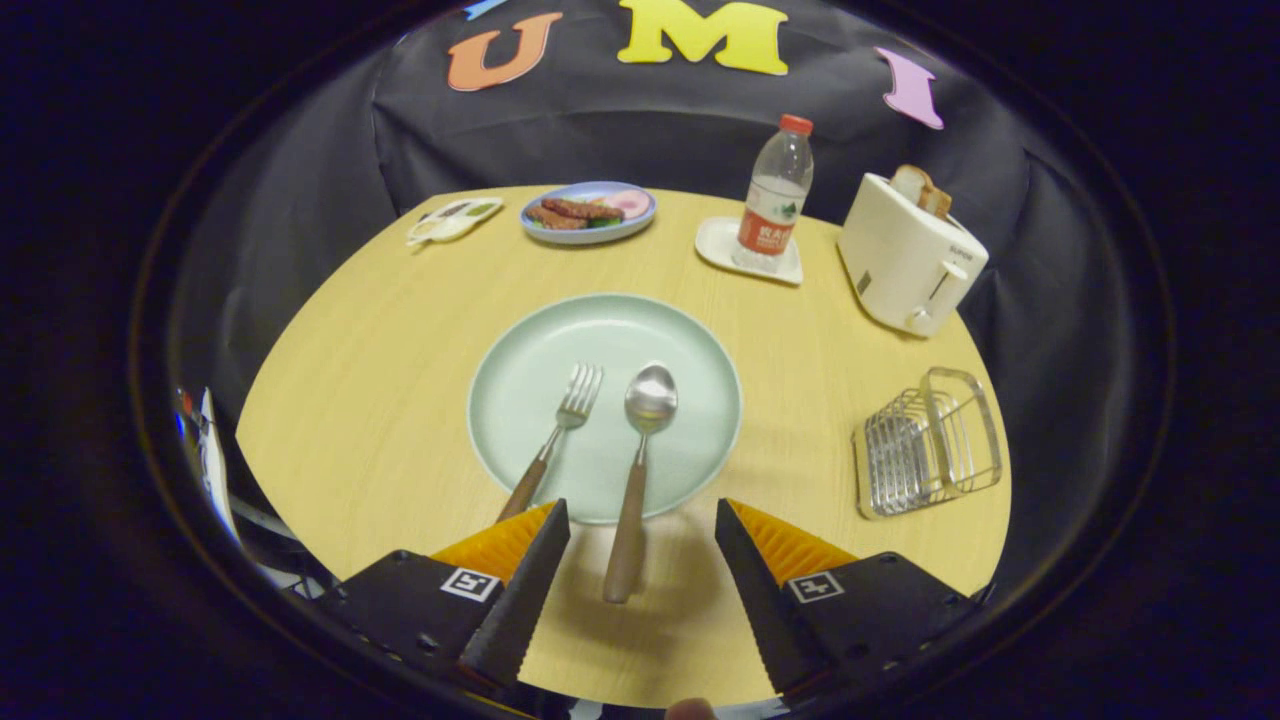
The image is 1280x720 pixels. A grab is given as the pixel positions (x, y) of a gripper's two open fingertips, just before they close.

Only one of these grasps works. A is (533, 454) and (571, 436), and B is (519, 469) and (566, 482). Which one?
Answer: B

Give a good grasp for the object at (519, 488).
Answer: [[526, 456], [571, 466]]

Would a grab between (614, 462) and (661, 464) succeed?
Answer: Yes

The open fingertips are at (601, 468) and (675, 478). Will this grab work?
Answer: Yes

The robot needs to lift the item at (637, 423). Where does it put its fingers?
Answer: [[606, 453], [676, 463]]

